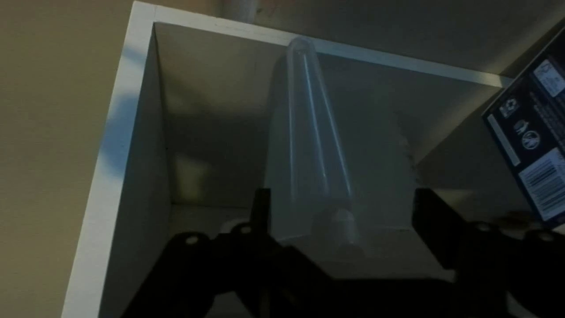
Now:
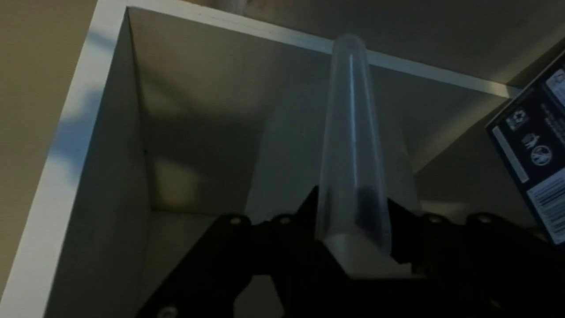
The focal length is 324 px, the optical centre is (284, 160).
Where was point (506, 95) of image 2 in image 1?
[500, 85]
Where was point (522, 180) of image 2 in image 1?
[515, 163]
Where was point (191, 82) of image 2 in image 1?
[208, 85]
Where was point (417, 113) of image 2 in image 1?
[416, 105]
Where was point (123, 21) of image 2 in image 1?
[151, 36]
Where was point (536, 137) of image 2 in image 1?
[526, 123]
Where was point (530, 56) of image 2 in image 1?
[519, 48]
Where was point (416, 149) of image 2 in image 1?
[418, 138]
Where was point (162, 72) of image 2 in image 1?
[182, 77]
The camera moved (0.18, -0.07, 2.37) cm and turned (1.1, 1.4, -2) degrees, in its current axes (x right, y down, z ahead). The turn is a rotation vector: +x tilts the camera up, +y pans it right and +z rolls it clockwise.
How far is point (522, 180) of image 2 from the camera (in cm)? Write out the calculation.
Same point in image 1: (515, 163)
Lens distortion: small
Without the rotation = (515, 163) rotated by (-1.1, -1.4, 2) degrees = (503, 177)
Disparity in x = 503 - 522 = -19 px
Pixels from centre = 503 - 284 = 219 px
Depth = (focal length · move right - pixels from centre · move ahead) / disparity = (324 · 0.18 - 219 · 2.37) / (-19) = (58.32 - 519.03) / (-19) = -460.71 / (-19) = 24.2 cm
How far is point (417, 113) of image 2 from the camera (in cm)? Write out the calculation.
Same point in image 1: (416, 105)
Lens distortion: small
Without the rotation = (416, 105) rotated by (-1.1, -1.4, 2) degrees = (408, 116)
Disparity in x = 408 - 417 = -9 px, too small to triangulate
Depth ≈ 26.5 cm
